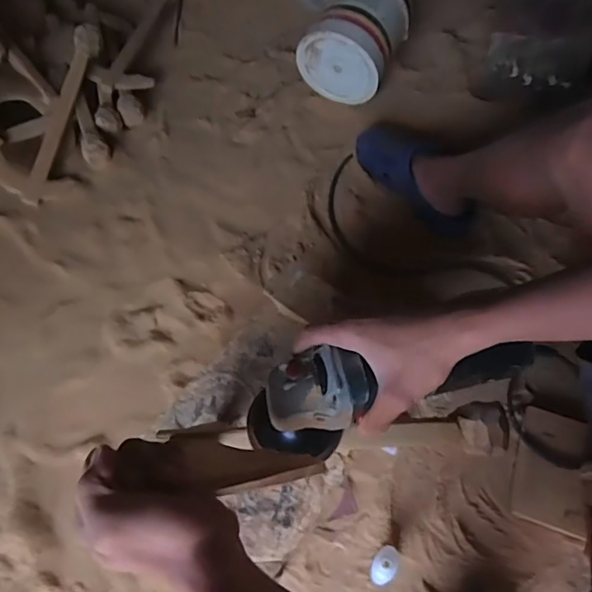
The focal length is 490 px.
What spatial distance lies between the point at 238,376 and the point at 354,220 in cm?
41.4

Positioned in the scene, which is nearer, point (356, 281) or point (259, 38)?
point (356, 281)

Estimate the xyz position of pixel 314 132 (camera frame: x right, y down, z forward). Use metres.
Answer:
(0.040, -0.337, 0.987)

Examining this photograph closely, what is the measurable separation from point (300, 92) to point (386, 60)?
0.204 metres

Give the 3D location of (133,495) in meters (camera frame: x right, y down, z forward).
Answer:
(-0.098, 0.121, 0.320)

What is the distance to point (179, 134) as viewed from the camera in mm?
995

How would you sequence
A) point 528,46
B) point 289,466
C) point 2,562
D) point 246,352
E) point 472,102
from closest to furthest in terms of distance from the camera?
1. point 289,466
2. point 246,352
3. point 2,562
4. point 528,46
5. point 472,102

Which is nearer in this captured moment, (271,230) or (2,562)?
(2,562)

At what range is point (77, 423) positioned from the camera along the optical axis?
76.1 centimetres

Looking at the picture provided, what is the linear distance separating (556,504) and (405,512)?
0.198 meters

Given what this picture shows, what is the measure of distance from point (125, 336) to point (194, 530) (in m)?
0.538

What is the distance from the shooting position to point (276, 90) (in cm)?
102.9

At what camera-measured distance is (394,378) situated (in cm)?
40.1

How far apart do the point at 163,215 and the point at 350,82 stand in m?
0.450

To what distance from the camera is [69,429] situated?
757 mm

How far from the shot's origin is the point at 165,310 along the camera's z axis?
83.6 centimetres

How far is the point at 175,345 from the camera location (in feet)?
2.652

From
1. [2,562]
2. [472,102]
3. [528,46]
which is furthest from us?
[472,102]

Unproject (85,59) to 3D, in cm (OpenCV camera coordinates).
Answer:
(-40.3, -46.0, 95.2)

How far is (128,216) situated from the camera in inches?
36.10

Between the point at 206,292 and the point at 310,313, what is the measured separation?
0.271 meters

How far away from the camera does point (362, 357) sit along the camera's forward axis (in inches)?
16.58

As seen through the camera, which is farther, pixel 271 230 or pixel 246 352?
pixel 271 230
